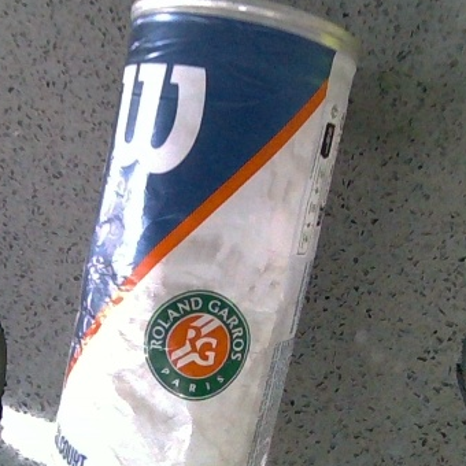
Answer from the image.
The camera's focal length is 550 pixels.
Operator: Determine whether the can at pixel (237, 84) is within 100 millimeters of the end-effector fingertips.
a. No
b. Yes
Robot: b
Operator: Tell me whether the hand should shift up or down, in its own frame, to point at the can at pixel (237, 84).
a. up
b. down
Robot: a
